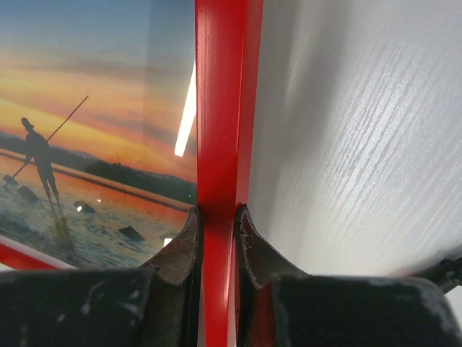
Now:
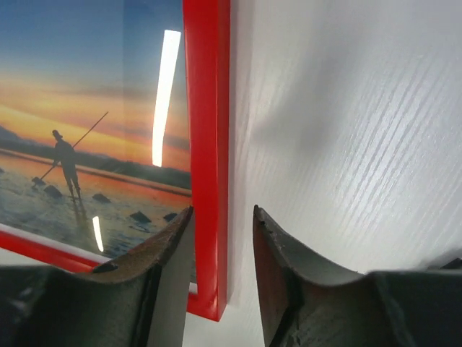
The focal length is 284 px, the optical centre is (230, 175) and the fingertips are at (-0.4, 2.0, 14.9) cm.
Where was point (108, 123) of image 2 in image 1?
[90, 111]
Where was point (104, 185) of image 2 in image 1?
[87, 191]
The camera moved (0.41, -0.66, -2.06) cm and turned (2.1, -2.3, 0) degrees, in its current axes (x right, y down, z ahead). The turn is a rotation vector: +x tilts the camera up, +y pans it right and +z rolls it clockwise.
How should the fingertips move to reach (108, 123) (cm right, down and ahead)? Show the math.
In image 1: (90, 111)
Lens distortion: small
Without the rotation = (90, 111) rotated by (-2.1, 2.3, 0) degrees = (105, 123)
Parallax in x = 105 − 108 = -3 px, too small to triangulate
Estimated depth ≈ 21.6 cm
Right of the camera = (x − centre x) × depth / focal length = (108 − 230) × 21.6 / 284 = -9.3 cm
Down from the camera = (y − centre y) × depth / focal length = (123 − 175) × 21.6 / 284 = -4.0 cm
From the fingertips = (right, down, depth) − fingertips = (-9.3, -4.0, 21.6) − (-0.4, 2.0, 14.9) = (-8.9, -6.0, 6.7) cm
Between the fingers? no
